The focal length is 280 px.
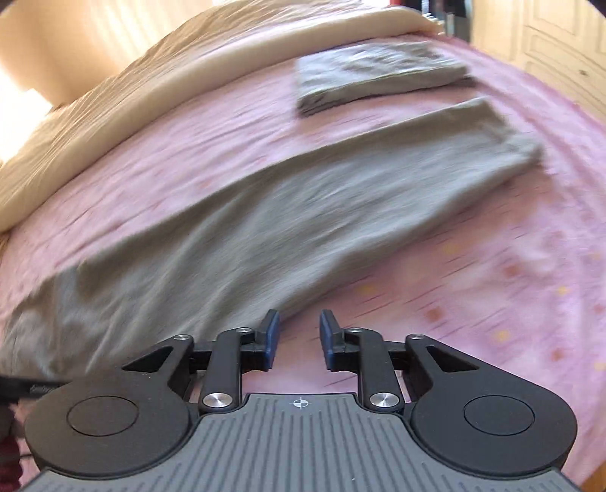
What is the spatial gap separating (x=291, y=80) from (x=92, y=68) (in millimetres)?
2203

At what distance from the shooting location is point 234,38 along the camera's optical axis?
0.689 meters

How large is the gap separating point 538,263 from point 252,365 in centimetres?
25.5

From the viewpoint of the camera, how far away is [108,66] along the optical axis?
1.461 meters

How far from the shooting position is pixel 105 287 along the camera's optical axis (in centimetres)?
29.7

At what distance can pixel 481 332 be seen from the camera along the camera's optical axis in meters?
0.178

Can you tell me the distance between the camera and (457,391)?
5.5cm

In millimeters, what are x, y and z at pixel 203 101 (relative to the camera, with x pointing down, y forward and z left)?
(-356, 564, 225)

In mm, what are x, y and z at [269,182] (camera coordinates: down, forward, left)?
(-84, 323, 35)

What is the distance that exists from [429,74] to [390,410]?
0.491 metres

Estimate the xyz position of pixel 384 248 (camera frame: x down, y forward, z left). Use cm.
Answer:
(-0.5, 24.2, -7.4)

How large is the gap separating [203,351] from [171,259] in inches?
9.49

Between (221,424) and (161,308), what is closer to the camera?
(221,424)

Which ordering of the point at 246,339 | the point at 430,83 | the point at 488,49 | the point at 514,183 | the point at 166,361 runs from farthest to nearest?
the point at 488,49 > the point at 430,83 > the point at 514,183 > the point at 246,339 > the point at 166,361

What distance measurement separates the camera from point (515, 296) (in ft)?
0.600

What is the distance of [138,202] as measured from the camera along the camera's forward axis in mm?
393

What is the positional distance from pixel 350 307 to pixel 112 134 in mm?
707

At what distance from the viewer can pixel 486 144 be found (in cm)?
28.2

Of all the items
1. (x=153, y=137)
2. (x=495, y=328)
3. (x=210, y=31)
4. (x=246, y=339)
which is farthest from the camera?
(x=210, y=31)

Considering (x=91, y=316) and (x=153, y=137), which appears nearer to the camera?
(x=91, y=316)

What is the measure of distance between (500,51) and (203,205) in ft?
6.497

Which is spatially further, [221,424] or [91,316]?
[91,316]

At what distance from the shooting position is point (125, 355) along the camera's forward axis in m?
0.226
